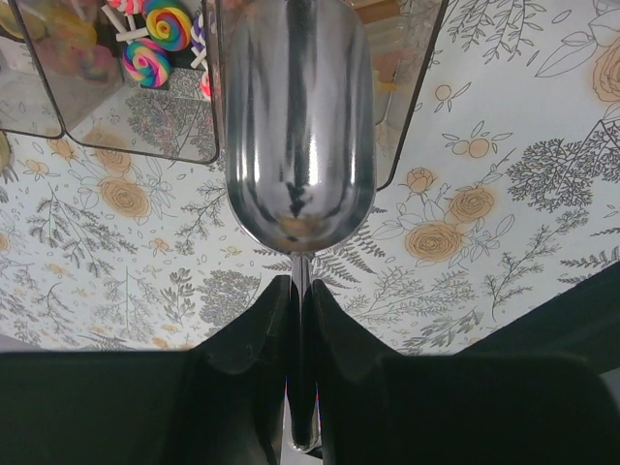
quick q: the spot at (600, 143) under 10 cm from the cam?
no
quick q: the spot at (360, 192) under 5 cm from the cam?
no
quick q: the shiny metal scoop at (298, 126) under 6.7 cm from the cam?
no
